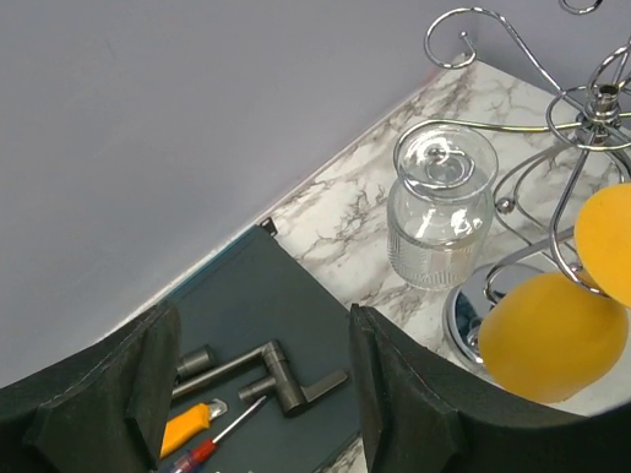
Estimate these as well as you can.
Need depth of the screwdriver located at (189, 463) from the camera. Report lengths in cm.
It's roughly 49.6 cm from the lens.
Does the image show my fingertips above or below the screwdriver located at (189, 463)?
In the image, the fingertips are above the screwdriver located at (189, 463).
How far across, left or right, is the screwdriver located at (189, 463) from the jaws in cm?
About 9.2 cm left.
